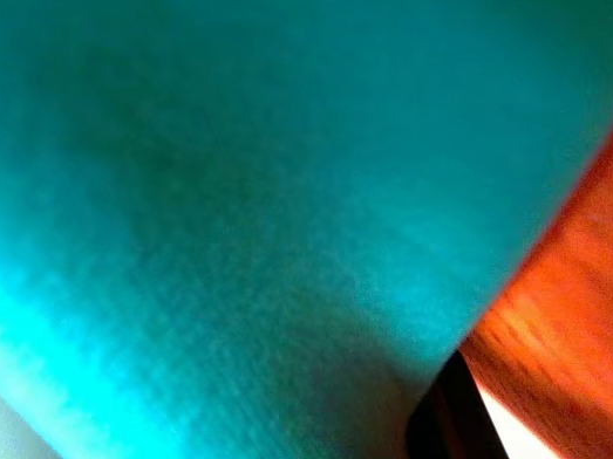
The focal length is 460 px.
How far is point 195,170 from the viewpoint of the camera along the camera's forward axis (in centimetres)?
5.1

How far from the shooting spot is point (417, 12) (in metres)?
0.060

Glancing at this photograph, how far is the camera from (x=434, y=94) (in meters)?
0.063

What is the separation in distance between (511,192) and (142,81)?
5.2 cm

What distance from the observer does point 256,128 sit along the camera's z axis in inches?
2.13

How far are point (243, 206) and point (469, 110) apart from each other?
0.116ft

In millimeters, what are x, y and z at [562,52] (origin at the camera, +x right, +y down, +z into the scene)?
(34, -24, 64)

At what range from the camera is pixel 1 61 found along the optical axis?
44 millimetres

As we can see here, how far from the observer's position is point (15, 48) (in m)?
0.044

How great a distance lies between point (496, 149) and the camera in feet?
0.221

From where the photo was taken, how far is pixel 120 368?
4.8 centimetres

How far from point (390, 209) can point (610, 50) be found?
0.108ft

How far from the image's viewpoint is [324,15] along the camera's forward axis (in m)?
0.055

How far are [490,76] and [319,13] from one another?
27 mm

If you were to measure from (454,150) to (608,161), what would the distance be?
1.9cm

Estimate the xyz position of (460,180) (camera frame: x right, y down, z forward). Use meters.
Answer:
(0.021, -0.007, 0.064)

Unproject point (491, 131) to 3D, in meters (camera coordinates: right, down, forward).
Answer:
(0.026, -0.014, 0.067)
